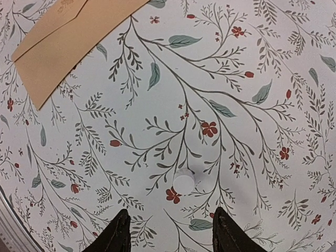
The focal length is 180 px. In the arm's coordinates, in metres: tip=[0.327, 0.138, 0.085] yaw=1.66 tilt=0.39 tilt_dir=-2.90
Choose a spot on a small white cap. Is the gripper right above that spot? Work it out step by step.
Small white cap: pixel (184, 182)
Going straight down, the gripper lands at: (174, 180)
Error right in the image ≈ 0.008 m
Error up in the image ≈ -0.002 m
Image right, in the arm's axes = (cos(yaw), sin(yaw)) = (cos(1.66), sin(1.66)) = (-0.089, 0.996)
Image up, in the arm's axes = (-sin(yaw), cos(yaw)) = (-0.996, -0.089)
Move = error right · image right + error up · image up = 0.008 · (-0.089, 0.996) + (-0.002) · (-0.996, -0.089) = (0.001, 0.008) m
Target = tip + move = (0.327, 0.138) + (0.001, 0.008) = (0.328, 0.146) m
Distance to move = √(0.001² + 0.008²) = 0.008 m
Lined up (within 0.02 m)? 0.008 < 0.02, so yes
